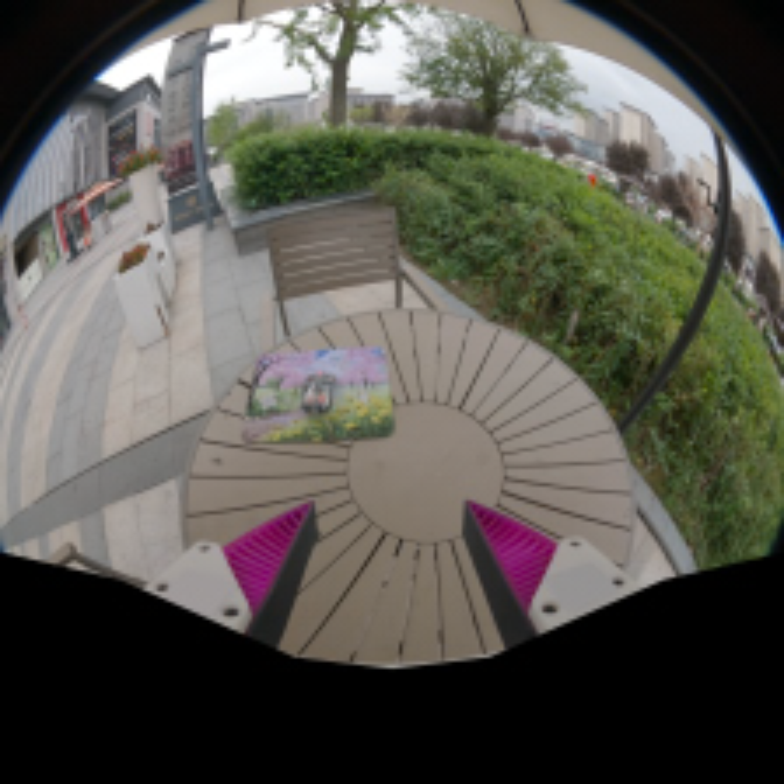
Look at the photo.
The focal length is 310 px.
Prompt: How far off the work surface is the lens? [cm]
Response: 43.8 centimetres

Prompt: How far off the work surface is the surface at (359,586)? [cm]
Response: 0.0 centimetres

